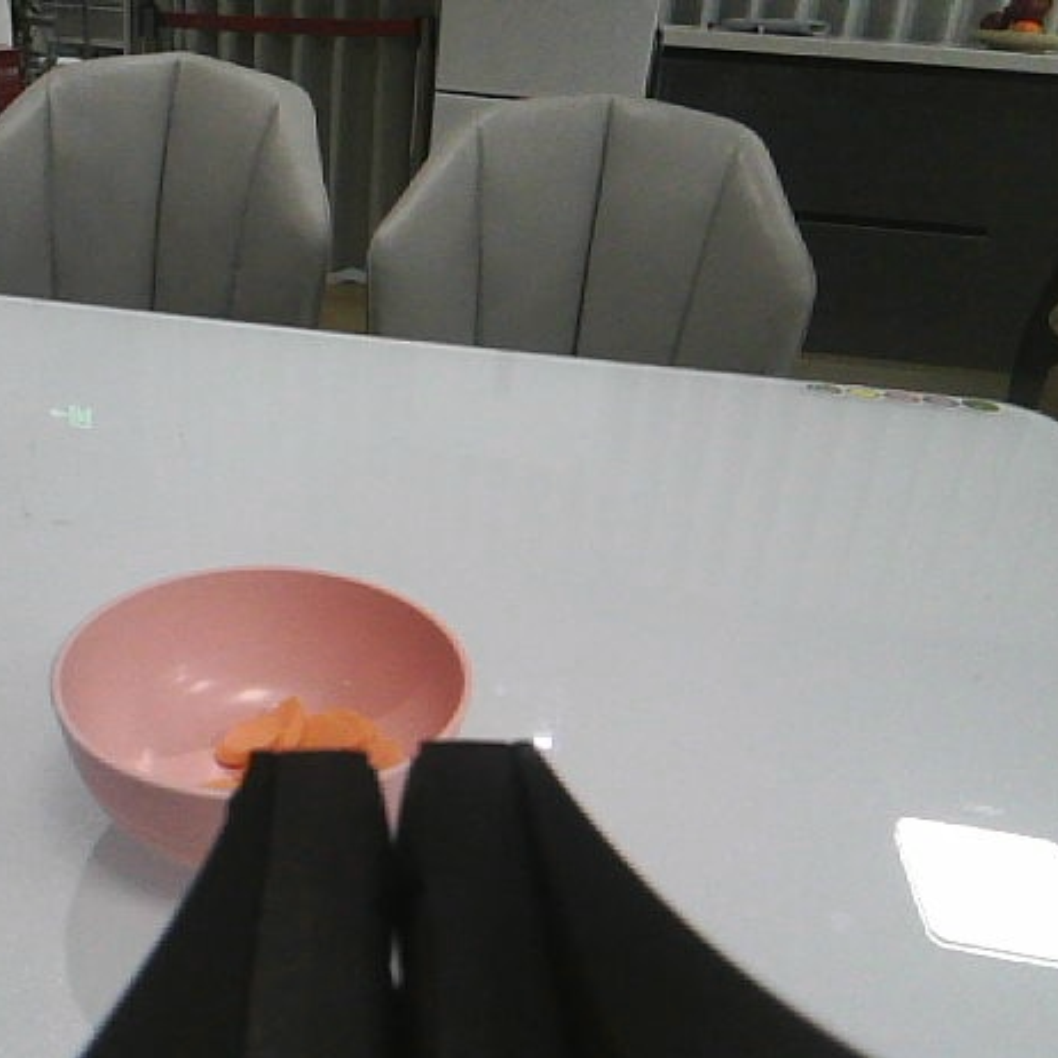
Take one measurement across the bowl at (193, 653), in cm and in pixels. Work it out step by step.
Physical size ≈ 13.8 cm
Edge pixels: (70, 749), (463, 650)
Size in the image = sqrt((463 - 70)^2 + (749 - 650)^2) = 405 px
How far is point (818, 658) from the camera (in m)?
0.506
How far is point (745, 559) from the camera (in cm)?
59.1
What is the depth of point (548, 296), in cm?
132.4
